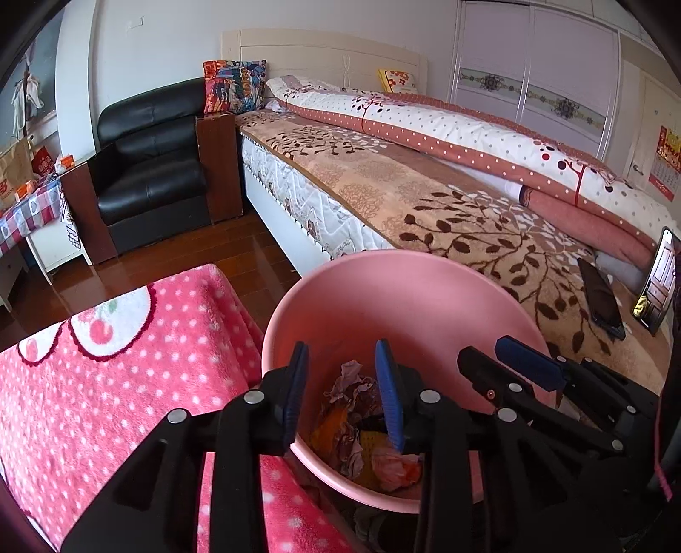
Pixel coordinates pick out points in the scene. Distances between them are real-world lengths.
If I drew a straight line from point [547, 375] to point [479, 432], how long would it be? -> approximately 9 cm
What is the direct line distance between point [255, 212] and point [210, 179]? -> approximately 32 cm
Judging by depth only, is point [508, 283] nearer to the viewer than point [255, 212]? True or false? -> true
